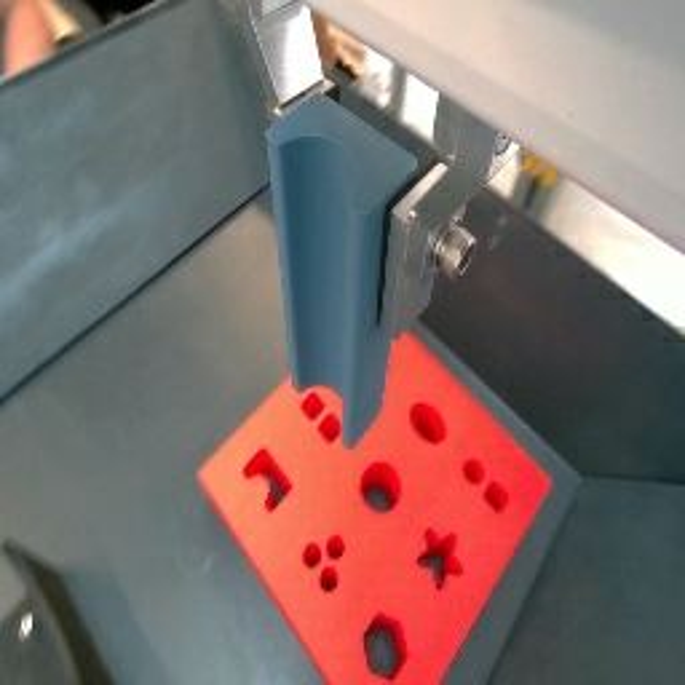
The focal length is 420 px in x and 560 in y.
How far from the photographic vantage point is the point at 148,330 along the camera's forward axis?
19.65 inches

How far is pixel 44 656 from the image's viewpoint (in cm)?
34.8

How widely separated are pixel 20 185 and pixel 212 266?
0.215 meters

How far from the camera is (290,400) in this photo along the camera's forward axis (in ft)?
1.342

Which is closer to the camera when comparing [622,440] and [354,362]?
[354,362]

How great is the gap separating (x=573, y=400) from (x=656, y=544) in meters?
0.110

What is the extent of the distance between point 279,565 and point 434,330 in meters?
0.275

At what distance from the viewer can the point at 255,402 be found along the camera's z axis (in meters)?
0.463

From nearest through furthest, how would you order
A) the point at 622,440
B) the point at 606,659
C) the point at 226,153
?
the point at 606,659, the point at 622,440, the point at 226,153

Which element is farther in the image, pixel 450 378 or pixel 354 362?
pixel 450 378

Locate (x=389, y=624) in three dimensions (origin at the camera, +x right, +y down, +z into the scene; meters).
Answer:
(0.045, 0.176, 0.345)

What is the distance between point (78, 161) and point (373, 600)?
48.0 cm

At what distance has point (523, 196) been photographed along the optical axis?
0.421 m

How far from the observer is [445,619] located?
330 mm

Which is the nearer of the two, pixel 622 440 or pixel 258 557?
pixel 258 557

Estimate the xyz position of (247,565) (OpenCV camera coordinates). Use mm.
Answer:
(-82, 157, 390)

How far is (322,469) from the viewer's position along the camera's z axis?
38.1 cm

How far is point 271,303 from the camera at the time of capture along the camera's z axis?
1.711ft

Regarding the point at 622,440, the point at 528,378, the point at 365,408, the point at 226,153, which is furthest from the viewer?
the point at 226,153

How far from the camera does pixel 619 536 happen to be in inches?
14.55

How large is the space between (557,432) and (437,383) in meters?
0.137

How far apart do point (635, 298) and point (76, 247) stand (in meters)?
0.569

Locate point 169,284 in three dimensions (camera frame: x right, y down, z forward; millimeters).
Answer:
(-209, -55, 529)
